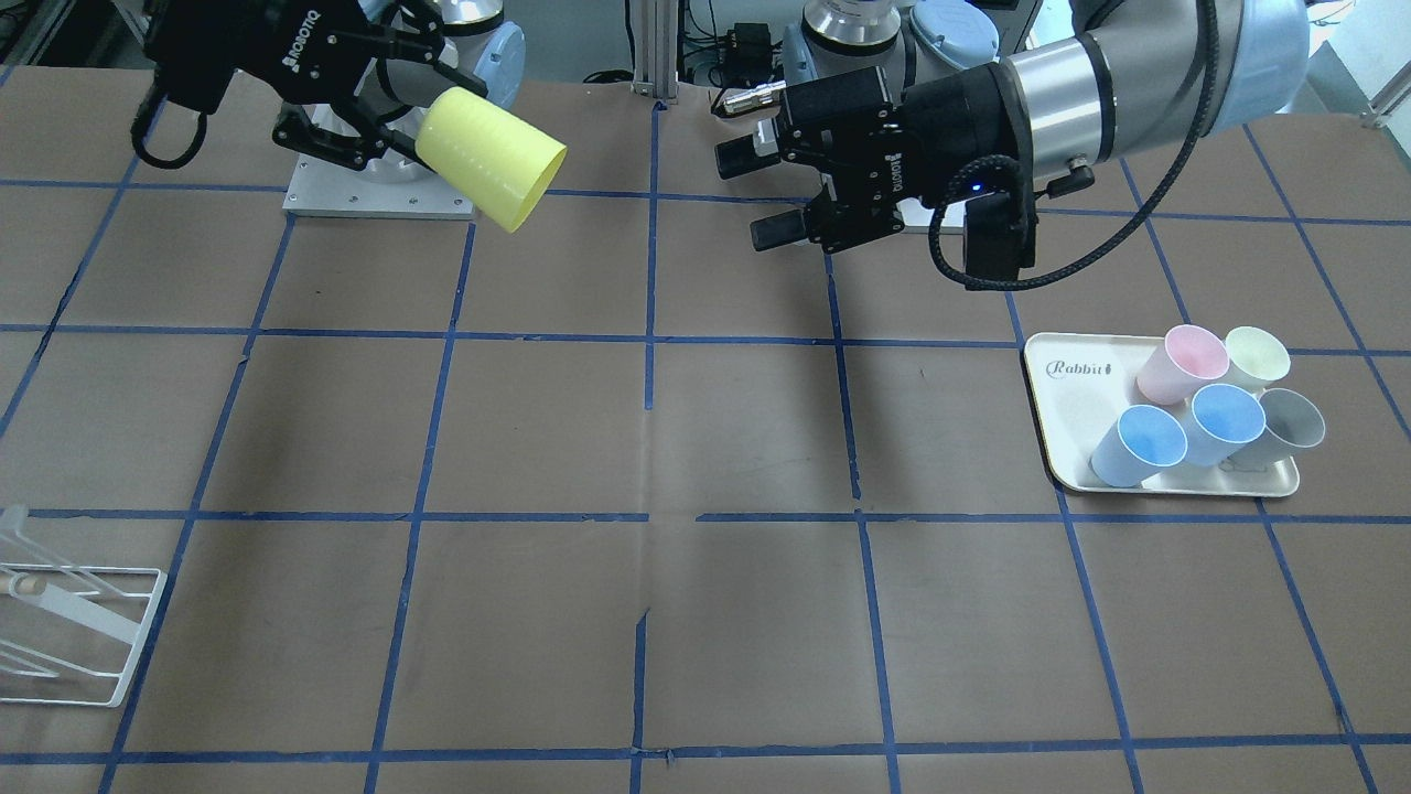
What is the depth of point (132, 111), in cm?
112.0
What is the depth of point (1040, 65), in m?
0.433
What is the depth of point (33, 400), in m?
0.885
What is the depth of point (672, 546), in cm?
83.5
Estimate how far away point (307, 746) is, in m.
0.721
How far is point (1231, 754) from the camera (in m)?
0.754
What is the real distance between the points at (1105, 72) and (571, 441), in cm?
64.7
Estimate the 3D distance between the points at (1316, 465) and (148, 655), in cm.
130.0
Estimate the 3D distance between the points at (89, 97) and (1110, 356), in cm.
149.8
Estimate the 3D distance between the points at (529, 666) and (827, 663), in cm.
30.0
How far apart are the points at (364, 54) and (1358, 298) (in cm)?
124.7
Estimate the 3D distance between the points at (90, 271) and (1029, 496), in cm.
119.7
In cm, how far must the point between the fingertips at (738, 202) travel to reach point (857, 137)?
9.1
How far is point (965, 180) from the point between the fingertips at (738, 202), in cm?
14.3
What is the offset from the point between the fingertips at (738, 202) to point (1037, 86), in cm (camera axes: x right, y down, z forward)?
16.5, -4.4, -7.9
